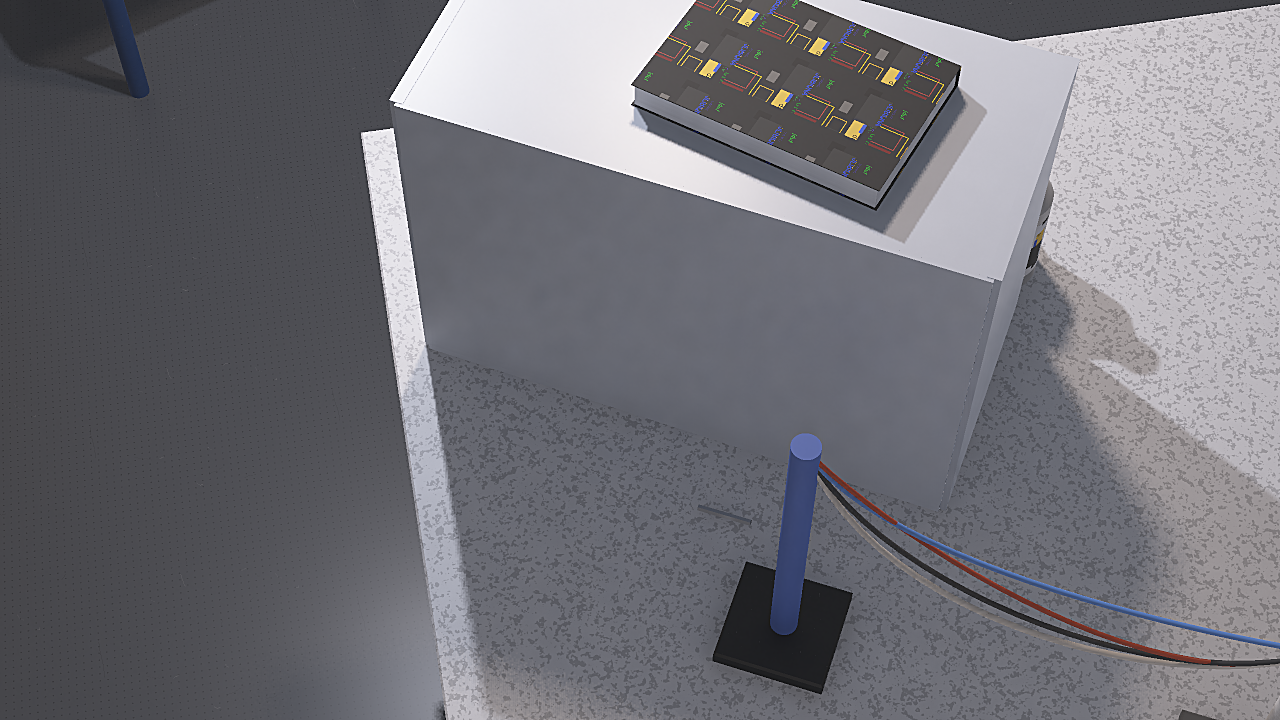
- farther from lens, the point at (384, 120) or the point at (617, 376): the point at (384, 120)
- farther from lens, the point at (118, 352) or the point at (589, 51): the point at (118, 352)
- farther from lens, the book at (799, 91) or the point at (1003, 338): the point at (1003, 338)
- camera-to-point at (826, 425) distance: 170 cm
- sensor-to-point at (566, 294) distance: 168 cm
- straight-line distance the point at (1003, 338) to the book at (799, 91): 38 cm
